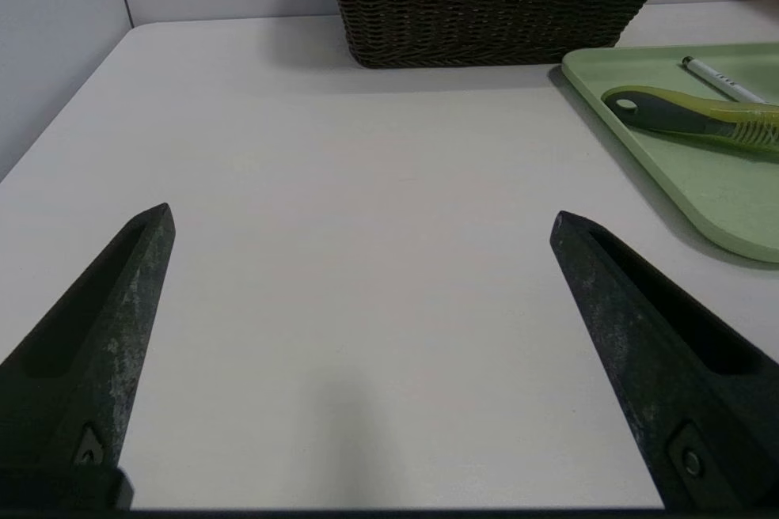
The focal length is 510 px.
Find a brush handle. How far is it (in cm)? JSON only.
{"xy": [711, 116], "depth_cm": 32.5}
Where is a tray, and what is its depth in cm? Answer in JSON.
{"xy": [727, 187], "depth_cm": 30.5}
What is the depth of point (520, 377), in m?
0.21
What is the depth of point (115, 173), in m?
0.35
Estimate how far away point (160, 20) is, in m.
0.59
